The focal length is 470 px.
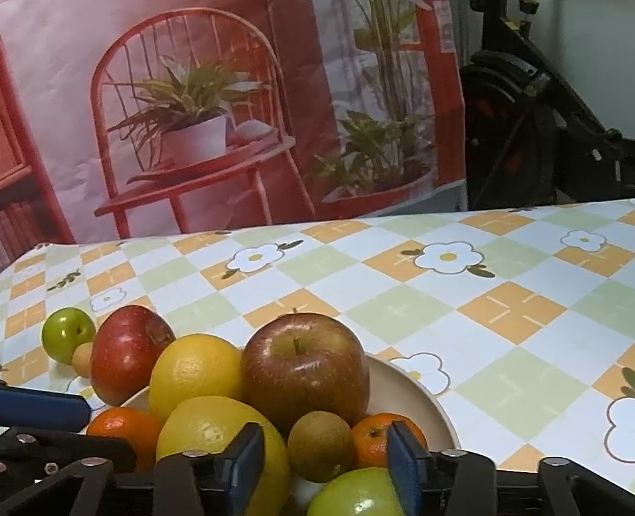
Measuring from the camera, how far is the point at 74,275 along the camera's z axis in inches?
20.17

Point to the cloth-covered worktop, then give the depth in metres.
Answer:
(565, 311), 0.276 metres

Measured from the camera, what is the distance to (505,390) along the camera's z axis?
0.755 ft

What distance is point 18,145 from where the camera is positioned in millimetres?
758

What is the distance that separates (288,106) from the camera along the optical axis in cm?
100.3

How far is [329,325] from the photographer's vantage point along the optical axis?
215 mm

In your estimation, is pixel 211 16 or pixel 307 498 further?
pixel 211 16

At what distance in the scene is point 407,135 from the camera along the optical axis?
1.162 m

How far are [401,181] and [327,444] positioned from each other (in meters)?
1.091

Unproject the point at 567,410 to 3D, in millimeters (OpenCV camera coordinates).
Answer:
(129, 75, 206)

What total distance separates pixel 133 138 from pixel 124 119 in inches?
1.68

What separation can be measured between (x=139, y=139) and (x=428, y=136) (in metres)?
0.717

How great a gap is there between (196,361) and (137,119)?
0.783 metres

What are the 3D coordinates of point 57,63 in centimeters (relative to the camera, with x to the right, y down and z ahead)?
(-49.3, -39.0, 74.5)

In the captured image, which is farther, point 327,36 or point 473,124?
point 473,124

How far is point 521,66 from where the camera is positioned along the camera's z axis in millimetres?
1066

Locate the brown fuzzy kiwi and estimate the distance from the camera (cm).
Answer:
[319, 445], 16.9 cm

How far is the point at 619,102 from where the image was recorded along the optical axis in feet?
3.519

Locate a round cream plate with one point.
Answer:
(431,396)

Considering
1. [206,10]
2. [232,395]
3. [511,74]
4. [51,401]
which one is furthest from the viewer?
[511,74]
